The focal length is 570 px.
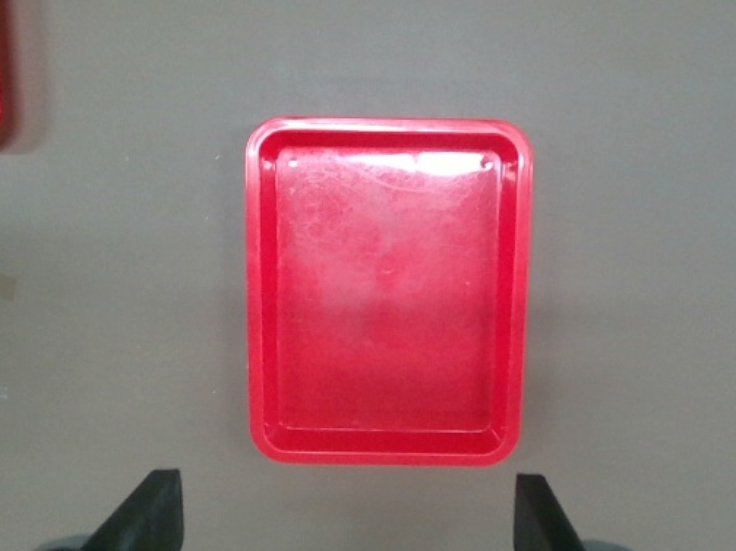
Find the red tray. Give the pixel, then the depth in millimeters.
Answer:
[388, 294], 564 millimeters

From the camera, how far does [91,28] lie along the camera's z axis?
54.8cm

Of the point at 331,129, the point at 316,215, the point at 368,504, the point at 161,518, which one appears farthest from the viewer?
the point at 368,504

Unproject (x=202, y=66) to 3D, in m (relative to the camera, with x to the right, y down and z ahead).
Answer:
(-0.158, -0.200, 0.547)

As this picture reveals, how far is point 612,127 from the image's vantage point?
1.757 feet

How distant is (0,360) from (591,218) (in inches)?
24.23

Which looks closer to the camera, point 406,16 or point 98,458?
point 406,16

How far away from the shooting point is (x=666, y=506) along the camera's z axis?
0.579 meters

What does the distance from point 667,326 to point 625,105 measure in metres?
0.223

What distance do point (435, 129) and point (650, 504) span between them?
0.449 meters

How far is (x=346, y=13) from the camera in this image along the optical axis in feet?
1.756

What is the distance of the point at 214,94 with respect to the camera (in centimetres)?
55.0

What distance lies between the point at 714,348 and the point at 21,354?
2.324 ft

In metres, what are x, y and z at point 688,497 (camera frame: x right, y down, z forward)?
(0.338, 0.235, 0.576)

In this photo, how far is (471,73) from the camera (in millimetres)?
536

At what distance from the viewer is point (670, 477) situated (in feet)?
1.885

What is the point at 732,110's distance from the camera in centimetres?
52.8

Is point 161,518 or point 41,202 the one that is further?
point 41,202
